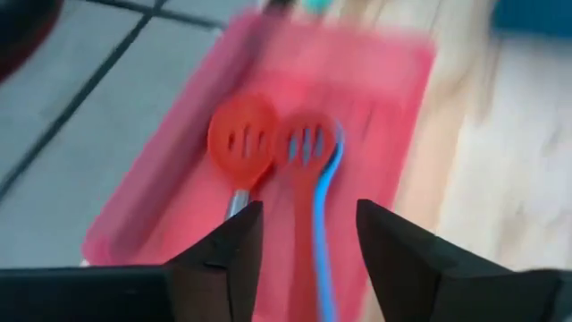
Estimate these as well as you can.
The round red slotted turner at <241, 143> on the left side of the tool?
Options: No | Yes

Yes

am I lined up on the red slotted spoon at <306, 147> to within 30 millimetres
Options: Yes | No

Yes

